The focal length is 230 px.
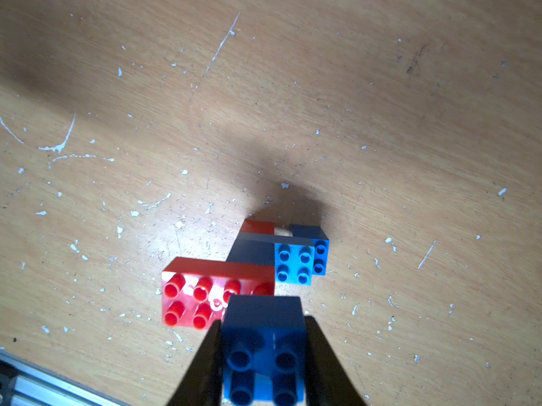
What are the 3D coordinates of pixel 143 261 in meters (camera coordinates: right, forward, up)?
(-0.142, 0.243, -0.060)

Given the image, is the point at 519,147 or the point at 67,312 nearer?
the point at 519,147

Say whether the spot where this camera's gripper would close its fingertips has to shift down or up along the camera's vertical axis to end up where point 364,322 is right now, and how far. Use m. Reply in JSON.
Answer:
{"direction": "down", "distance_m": 0.071}

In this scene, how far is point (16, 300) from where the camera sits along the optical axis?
25.0cm

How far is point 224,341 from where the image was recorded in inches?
3.11

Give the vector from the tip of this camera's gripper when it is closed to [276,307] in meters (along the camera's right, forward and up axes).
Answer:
(0.008, -0.009, 0.013)

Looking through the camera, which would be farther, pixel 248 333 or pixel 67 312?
pixel 67 312

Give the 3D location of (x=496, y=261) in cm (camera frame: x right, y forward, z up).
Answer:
(22.6, 24.7, -5.5)

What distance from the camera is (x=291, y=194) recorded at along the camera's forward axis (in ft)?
0.762

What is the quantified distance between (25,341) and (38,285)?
7.7cm

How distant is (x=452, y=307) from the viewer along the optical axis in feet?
0.835

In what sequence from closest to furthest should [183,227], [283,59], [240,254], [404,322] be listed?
[240,254] → [283,59] → [183,227] → [404,322]

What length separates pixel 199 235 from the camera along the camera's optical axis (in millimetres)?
238

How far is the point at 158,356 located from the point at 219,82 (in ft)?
0.967

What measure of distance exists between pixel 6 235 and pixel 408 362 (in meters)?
0.469

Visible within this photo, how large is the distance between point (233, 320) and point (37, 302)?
322 millimetres

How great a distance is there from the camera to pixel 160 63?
0.210 m

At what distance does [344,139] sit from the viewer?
0.736ft

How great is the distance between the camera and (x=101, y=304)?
0.823 ft

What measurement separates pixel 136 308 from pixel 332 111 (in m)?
0.290

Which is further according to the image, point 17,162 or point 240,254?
point 17,162

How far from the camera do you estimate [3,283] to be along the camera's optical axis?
9.67 inches

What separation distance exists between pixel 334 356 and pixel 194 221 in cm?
19.1

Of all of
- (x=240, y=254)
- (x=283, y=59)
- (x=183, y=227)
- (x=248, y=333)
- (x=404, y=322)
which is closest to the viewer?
(x=248, y=333)

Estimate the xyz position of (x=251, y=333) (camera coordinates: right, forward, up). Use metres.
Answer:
(-0.007, 0.077, -0.041)

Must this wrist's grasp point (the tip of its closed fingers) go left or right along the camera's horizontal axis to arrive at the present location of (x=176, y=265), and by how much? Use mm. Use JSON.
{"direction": "left", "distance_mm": 48}

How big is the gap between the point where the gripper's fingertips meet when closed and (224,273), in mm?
40
